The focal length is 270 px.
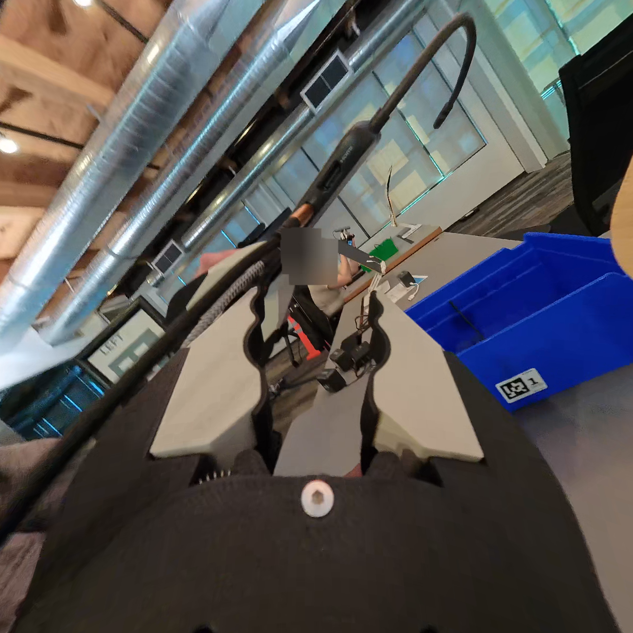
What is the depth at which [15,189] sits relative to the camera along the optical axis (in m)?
2.51

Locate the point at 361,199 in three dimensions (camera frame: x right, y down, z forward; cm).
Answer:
(79.6, -207.7, 473.2)

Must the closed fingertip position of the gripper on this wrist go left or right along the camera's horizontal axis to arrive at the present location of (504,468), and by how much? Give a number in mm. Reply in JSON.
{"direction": "right", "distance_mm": 41}

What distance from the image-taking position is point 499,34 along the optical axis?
11.300ft

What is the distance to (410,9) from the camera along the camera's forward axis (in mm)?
3325

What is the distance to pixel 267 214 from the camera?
4822mm

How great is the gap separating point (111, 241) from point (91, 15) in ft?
7.17

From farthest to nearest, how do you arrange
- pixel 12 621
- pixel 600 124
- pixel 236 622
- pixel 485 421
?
1. pixel 600 124
2. pixel 12 621
3. pixel 485 421
4. pixel 236 622

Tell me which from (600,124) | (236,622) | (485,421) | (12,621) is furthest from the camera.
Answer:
(600,124)

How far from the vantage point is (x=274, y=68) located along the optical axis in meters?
2.60

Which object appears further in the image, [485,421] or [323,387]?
[323,387]

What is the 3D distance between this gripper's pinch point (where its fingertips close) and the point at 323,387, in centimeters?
71.8

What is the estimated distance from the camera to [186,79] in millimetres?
2158

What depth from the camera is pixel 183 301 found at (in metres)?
0.21

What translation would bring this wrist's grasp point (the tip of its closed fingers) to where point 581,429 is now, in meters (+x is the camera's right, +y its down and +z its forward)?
(0.241, 0.117, 0.089)

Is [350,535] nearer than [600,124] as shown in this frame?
Yes

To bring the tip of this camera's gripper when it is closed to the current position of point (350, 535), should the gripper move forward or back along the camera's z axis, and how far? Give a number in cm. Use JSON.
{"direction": "back", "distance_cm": 10.7}

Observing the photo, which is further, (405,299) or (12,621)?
(405,299)

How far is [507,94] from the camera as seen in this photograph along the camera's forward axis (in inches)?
145.02

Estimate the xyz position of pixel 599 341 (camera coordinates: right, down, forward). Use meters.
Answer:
(0.268, 0.024, 0.251)

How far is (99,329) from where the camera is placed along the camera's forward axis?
188.08 inches

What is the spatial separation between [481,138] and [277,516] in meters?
5.64

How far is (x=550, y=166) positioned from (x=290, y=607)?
17.121 feet

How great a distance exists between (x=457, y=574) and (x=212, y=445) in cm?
5.1

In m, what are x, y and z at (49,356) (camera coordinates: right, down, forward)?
(-4.015, 0.603, 3.996)

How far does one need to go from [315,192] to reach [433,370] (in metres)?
0.10

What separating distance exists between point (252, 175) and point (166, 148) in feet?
4.45
